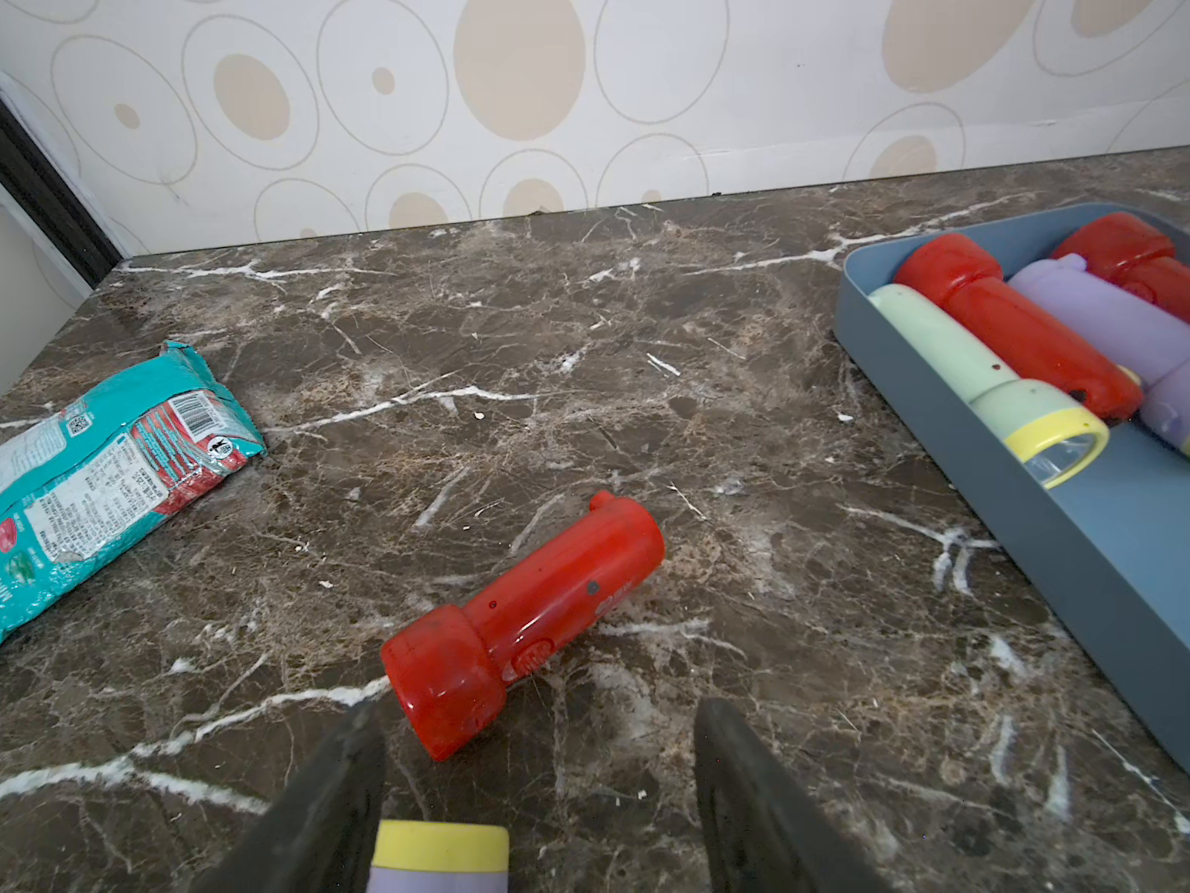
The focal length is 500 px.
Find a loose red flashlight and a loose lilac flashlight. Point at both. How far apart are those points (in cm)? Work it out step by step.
Loose red flashlight: pixel (526, 610), depth ≈ 19.3 cm
Loose lilac flashlight: pixel (439, 856), depth ≈ 14.4 cm
Difference across the image ≈ 5.7 cm
Depth difference = 19.3 - 14.4 = 4.9 cm
Total distance = √(difference across the image² + depth difference²) = √(5.7² + 4.9²) = 7.5 cm
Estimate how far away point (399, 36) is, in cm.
39.0
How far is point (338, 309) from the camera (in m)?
0.387
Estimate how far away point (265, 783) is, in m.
0.199
